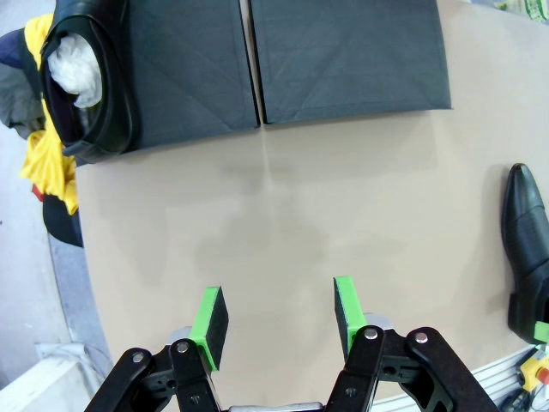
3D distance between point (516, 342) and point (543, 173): 0.287 m
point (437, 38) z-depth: 0.283 m
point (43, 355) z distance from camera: 1.256 m
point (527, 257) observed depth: 0.326 m
